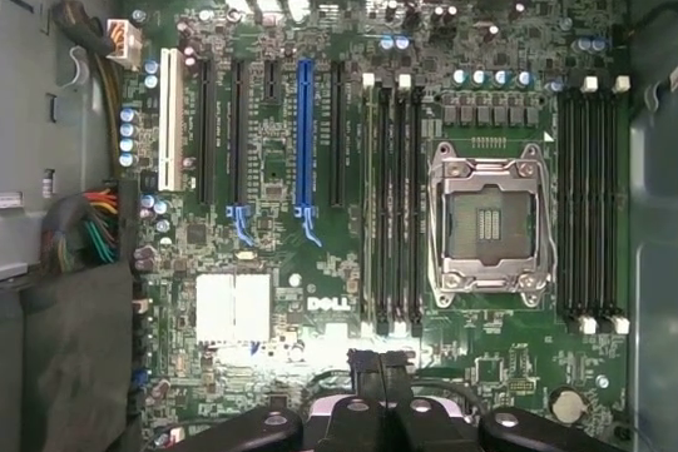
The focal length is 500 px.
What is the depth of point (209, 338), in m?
0.298
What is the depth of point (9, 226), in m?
0.218
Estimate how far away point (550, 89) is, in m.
0.310
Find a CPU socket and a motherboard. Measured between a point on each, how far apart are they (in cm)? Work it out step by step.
CPU socket: pixel (490, 243), depth: about 31.0 cm
Motherboard: pixel (379, 172), depth: about 31.0 cm
Gap in the image plane: about 8.3 cm
Depth gap = 31.0 - 31.0 = 0.0 cm
Distance = sqrt(gap in the image plane^2 + depth gap^2) = sqrt(8.3^2 + 0.0^2) = 8.3 cm
